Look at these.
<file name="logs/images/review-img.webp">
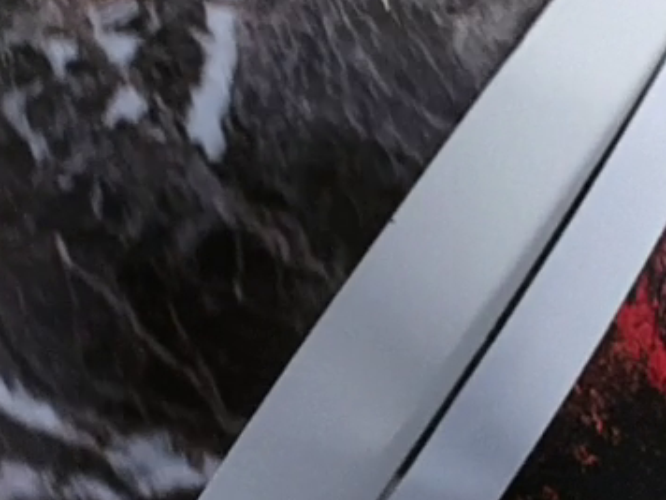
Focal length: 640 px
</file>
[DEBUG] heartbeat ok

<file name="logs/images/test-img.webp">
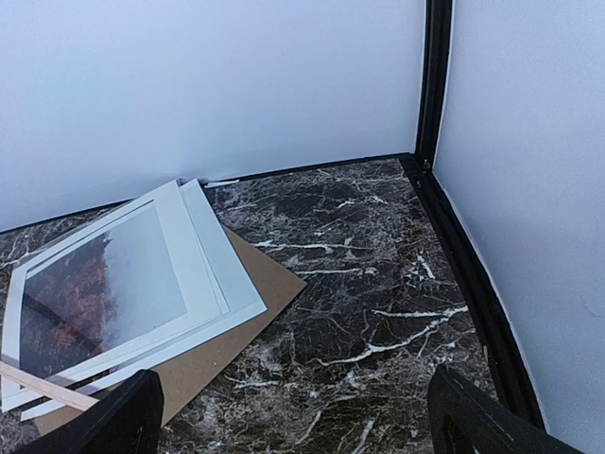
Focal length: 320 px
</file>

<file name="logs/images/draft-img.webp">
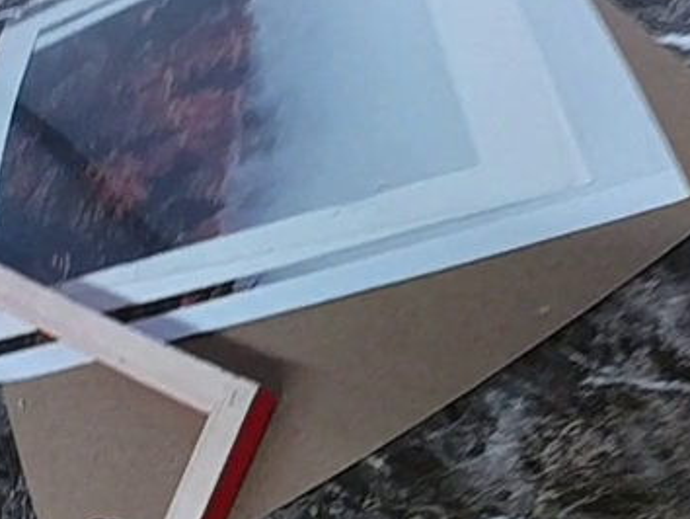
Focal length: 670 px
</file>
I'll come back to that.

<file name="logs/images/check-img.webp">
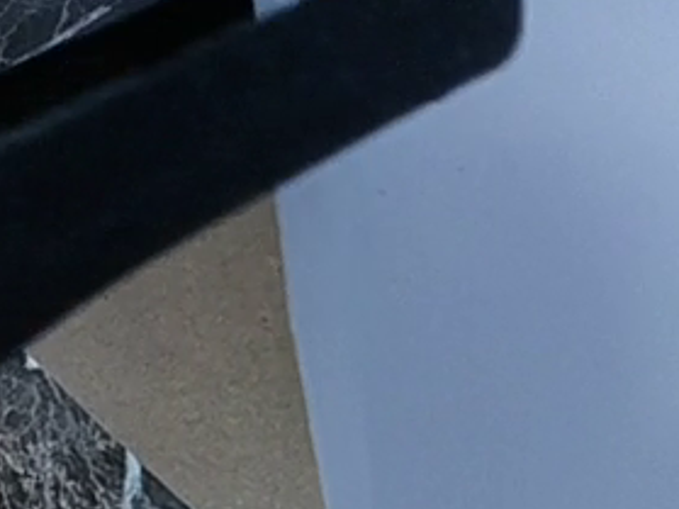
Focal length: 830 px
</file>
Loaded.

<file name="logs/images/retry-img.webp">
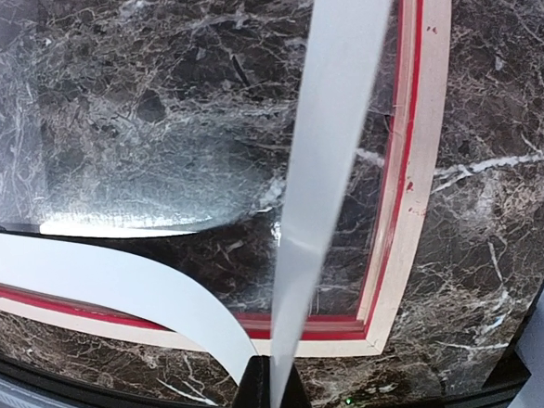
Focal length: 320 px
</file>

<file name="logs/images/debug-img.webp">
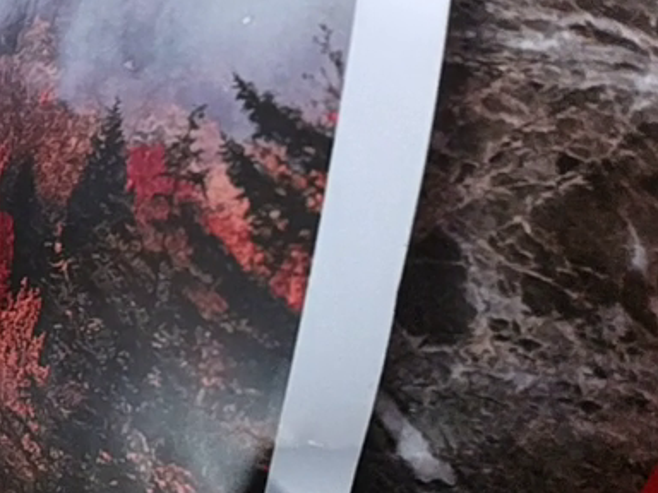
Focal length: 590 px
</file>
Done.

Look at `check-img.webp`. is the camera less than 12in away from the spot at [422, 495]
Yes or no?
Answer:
Yes.
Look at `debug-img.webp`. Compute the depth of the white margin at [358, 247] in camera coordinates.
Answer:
Approx. 3.6in.
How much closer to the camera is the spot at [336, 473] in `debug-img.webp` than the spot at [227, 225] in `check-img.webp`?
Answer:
3.4in.
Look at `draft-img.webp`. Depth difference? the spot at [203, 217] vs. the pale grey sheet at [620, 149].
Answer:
Approx. 2.0in.
